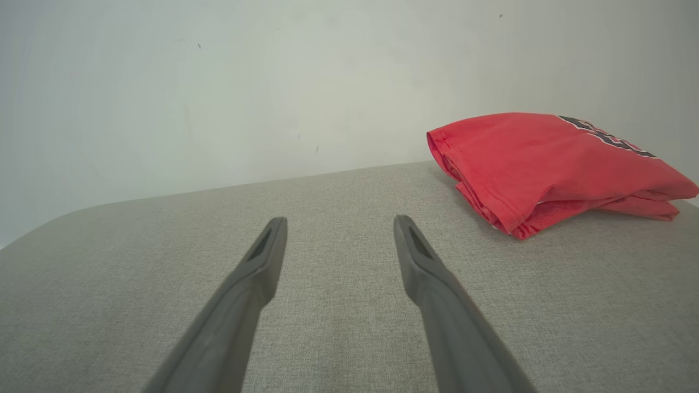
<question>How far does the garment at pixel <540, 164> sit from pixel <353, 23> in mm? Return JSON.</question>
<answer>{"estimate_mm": 445}</answer>
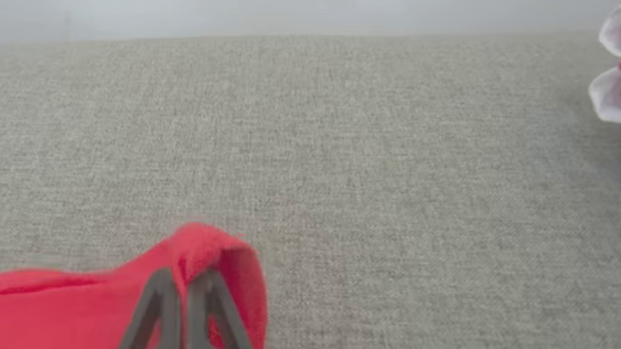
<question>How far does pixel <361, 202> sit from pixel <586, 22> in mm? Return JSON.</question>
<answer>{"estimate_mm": 347}</answer>
